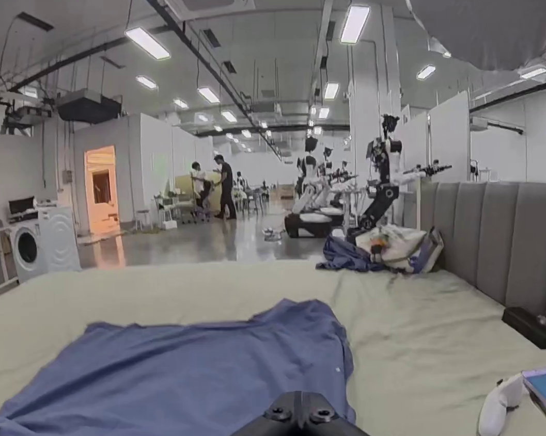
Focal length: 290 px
Work out how far the spot at pixel x=45, y=223 is from the camera's viewpoint. 2.51 m
Camera distance of the spot at pixel x=458, y=392? 0.34 m
depth from camera for the spot at pixel x=361, y=118 5.94 m
Who's farther from the camera here, the spot at pixel x=380, y=45 or the spot at pixel x=271, y=162? the spot at pixel x=271, y=162
How far away from the viewer does the spot at pixel x=130, y=47 sit? 5.67 m
distance from the spot at pixel x=271, y=162 to the spot at pixel x=458, y=392? 7.30 m
Is the spot at pixel x=442, y=134 less than 1.6 m from the camera? nope
